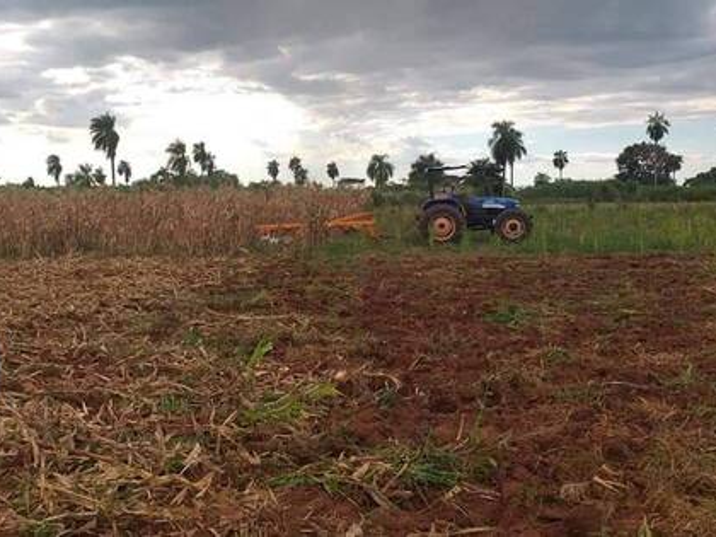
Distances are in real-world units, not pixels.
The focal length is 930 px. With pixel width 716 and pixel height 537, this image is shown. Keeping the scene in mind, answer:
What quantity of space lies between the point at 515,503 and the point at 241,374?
111 inches

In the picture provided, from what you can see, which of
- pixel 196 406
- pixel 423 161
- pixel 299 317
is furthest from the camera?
pixel 423 161

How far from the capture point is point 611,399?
19.3 ft

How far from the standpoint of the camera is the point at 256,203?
18749 mm

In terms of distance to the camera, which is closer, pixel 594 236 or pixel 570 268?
pixel 570 268

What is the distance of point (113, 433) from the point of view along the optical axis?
5.11 meters

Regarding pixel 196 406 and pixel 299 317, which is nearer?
pixel 196 406

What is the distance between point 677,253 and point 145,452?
1304cm

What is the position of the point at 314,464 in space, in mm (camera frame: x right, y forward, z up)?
(-220, 4690, -991)

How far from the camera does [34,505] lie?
4.15m

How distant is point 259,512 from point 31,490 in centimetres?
110

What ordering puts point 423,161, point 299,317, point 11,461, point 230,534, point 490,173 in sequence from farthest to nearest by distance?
point 423,161 > point 490,173 > point 299,317 > point 11,461 > point 230,534

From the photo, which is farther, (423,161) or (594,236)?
(423,161)

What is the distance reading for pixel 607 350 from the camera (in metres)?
7.42

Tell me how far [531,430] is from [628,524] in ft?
4.13

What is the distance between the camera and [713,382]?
20.6ft

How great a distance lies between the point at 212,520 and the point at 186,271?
9.79 m

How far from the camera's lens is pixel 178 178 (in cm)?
2372

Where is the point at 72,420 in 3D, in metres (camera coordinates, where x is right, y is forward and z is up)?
(-1.65, 5.30, -0.88)

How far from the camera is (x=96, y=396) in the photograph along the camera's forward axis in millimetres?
5908

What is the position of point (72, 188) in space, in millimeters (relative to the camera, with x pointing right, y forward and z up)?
(-6038, 19380, 1696)

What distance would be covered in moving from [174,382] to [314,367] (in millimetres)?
1093

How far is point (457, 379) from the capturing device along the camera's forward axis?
21.2ft
